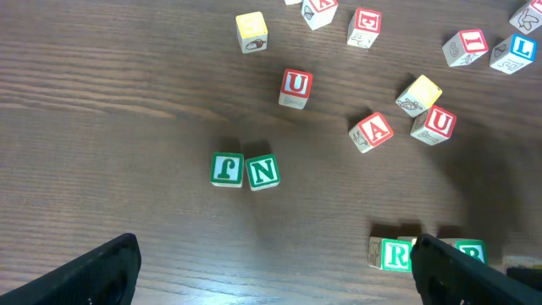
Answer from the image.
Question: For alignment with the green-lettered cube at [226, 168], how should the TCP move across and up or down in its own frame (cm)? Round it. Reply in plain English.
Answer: To line the gripper up with the green-lettered cube at [226, 168] in its own frame, it should move 4 centimeters to the left and 6 centimeters down.

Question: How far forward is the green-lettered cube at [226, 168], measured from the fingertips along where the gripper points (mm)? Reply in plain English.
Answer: Only counting the approach direction, the green-lettered cube at [226, 168] is forward of the fingertip plane by 162 millimeters.

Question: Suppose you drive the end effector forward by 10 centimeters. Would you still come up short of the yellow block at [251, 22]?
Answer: yep

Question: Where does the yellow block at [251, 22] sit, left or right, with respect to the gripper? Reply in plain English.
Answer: Horizontally, the yellow block at [251, 22] is offset from the gripper to the left.

